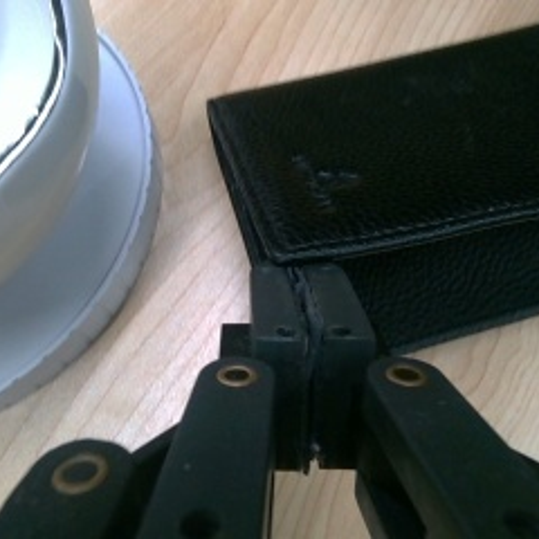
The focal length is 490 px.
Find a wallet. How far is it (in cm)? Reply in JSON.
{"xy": [488, 169], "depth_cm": 10.3}
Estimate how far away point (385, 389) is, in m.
0.067
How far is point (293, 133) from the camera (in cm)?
12.8
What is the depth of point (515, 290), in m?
0.143
